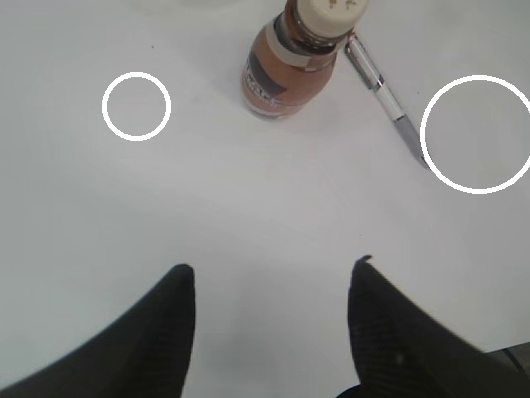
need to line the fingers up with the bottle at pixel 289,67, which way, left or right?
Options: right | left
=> right
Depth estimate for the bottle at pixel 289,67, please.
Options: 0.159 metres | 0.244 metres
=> 0.244 metres
